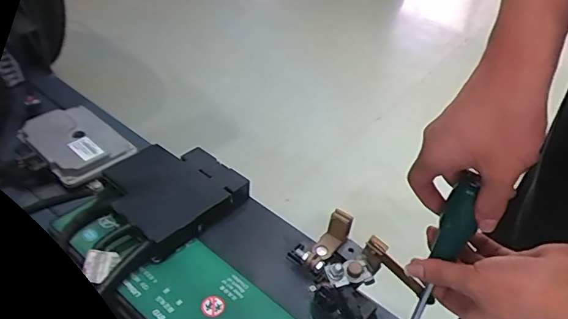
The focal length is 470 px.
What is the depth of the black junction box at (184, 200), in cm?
59.7
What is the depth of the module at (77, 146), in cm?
71.1
